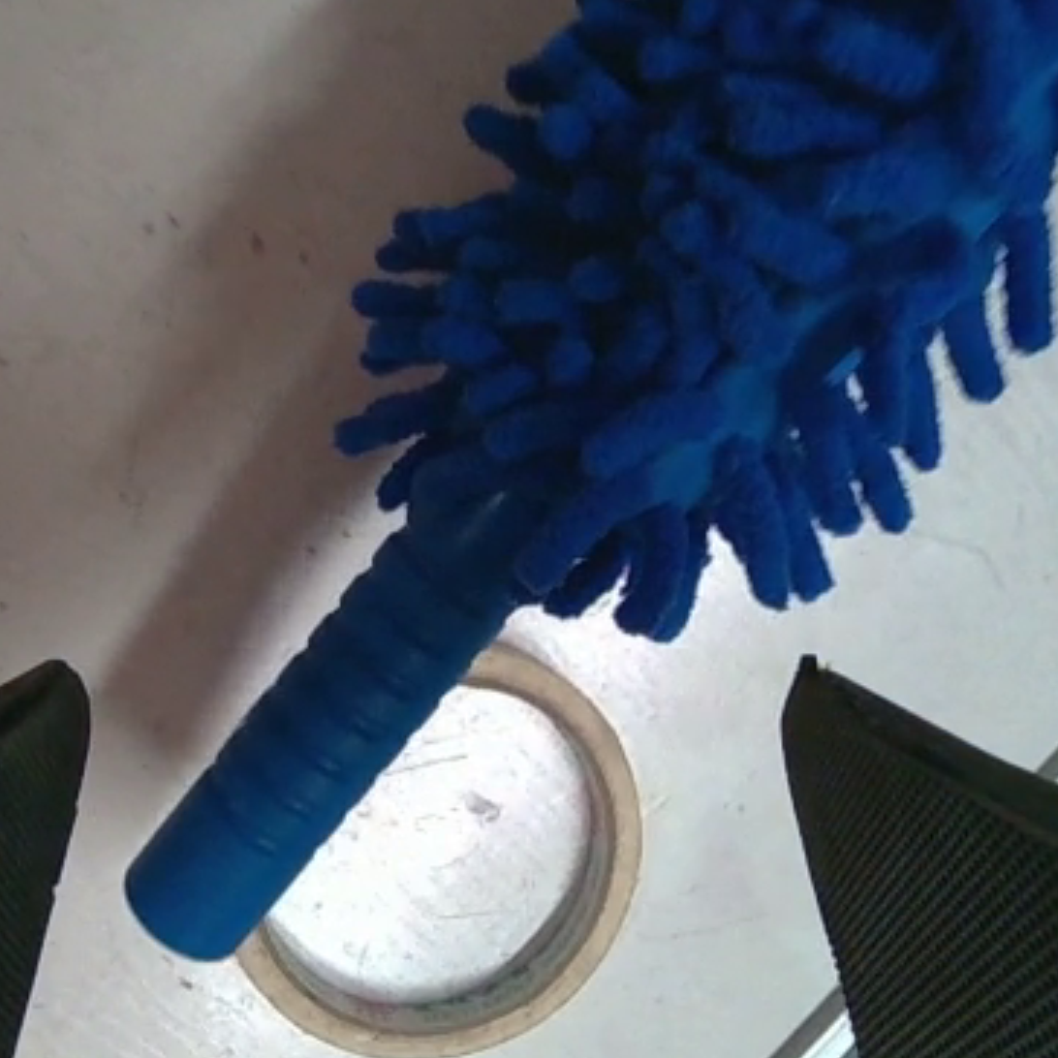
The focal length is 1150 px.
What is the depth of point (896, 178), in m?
0.150
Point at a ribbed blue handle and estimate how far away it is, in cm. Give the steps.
Location: (329, 760)
Edges: (157, 937), (502, 513)
Apparent size = sqrt((502 - 157)^2 + (937 - 513)^2) = 547 px
Real size ≈ 9.0 cm
Distance = focal length * real size / apparent size = 1150 * 9.0 / 547 = 18.9 cm
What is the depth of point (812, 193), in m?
0.153
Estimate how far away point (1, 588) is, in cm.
22.3
